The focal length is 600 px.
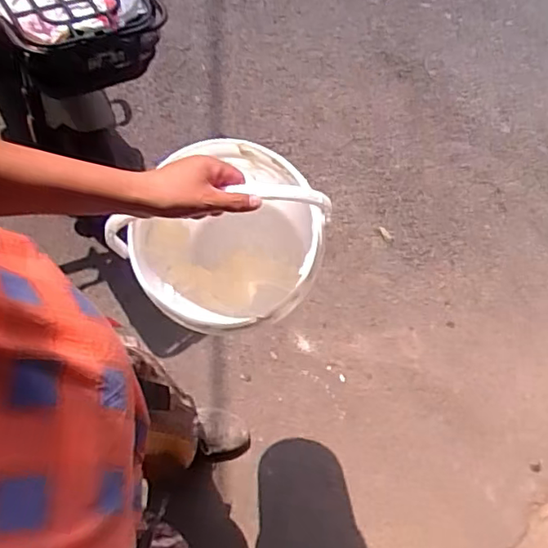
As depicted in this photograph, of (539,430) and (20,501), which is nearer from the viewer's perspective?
(20,501)

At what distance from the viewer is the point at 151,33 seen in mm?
1147

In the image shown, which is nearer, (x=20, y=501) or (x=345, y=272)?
(x=20, y=501)

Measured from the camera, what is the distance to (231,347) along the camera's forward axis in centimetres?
150.6

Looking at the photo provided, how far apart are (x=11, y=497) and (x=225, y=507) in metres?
1.14

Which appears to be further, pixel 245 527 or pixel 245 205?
pixel 245 527

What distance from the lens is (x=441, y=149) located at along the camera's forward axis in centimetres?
185.5

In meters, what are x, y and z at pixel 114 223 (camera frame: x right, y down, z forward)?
(-0.187, -0.060, 0.706)

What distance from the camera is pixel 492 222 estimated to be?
168.4 cm

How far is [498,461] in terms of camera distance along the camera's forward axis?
4.643ft

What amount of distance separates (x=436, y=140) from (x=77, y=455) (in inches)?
68.18

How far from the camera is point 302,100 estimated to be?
6.306 feet

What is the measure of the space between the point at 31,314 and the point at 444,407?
1296 mm

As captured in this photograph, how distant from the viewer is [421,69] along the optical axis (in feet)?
6.66

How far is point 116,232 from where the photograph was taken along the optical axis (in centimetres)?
73.8

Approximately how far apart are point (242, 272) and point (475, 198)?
39.21 inches

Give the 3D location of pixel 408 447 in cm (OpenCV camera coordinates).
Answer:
(31.8, 40.8, 142.0)

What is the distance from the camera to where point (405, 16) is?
2200 mm

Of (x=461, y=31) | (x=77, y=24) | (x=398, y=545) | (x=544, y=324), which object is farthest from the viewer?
(x=461, y=31)

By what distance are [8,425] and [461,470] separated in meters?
1.30

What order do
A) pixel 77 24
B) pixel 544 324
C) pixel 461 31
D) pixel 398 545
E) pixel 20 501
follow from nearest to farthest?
1. pixel 20 501
2. pixel 77 24
3. pixel 398 545
4. pixel 544 324
5. pixel 461 31

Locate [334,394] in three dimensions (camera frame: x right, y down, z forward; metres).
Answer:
(0.148, 0.293, 1.469)

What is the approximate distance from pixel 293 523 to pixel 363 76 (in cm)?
140.4
